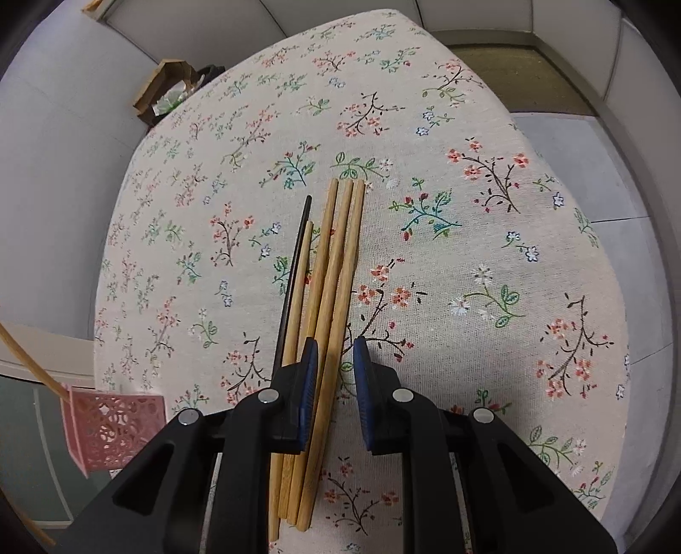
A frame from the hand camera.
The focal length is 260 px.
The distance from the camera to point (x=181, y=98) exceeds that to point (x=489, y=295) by 29.7cm.
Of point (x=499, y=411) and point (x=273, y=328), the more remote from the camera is point (x=273, y=328).
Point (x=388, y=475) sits 11.4cm from the camera.
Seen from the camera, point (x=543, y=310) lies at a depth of 10.4cm.
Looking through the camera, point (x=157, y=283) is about 23.1cm away.
